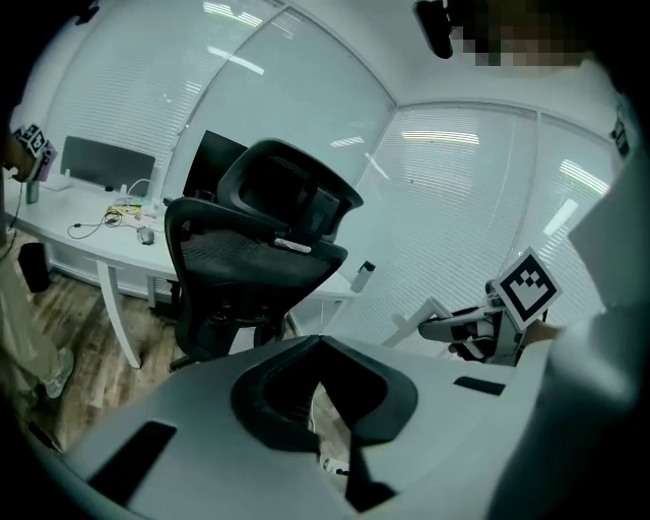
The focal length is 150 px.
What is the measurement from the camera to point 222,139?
559 mm

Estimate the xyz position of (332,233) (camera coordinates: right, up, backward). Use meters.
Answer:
(0.032, 0.084, -0.458)

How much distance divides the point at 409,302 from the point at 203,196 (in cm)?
115.1

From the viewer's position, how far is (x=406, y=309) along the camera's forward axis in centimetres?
76.2

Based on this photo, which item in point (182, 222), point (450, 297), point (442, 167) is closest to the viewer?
point (182, 222)

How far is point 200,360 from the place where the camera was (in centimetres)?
45.4

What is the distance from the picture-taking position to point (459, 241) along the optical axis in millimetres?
617

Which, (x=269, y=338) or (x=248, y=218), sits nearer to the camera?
(x=248, y=218)

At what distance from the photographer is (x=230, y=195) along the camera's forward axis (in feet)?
0.875

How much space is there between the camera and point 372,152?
115.1cm

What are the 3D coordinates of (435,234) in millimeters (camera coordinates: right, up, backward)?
(618, 145, -718)

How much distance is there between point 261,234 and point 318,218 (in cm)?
12.0

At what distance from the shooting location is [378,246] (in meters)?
0.976

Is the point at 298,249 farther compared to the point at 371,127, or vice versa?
the point at 371,127

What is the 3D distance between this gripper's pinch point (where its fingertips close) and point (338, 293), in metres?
0.714

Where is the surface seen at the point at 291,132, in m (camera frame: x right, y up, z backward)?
(-0.193, 0.828, -0.808)

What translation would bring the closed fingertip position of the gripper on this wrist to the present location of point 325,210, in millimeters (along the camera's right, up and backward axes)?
(-1, 150, -177)

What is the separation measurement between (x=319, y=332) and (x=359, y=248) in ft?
2.188

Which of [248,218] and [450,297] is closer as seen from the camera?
[248,218]

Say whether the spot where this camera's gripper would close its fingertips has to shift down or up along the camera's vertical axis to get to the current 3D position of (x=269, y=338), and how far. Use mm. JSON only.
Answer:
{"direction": "down", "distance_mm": 331}

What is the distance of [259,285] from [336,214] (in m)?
0.339

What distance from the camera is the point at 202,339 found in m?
0.484

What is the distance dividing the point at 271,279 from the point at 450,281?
813mm

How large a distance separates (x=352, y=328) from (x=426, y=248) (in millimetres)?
691

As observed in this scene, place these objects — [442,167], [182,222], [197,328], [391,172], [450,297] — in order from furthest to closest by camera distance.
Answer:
[391,172] > [442,167] > [450,297] > [197,328] > [182,222]

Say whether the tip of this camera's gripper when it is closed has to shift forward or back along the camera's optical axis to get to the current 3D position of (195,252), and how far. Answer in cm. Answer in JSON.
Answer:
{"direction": "forward", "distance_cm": 18.0}

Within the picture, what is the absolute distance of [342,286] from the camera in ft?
2.956
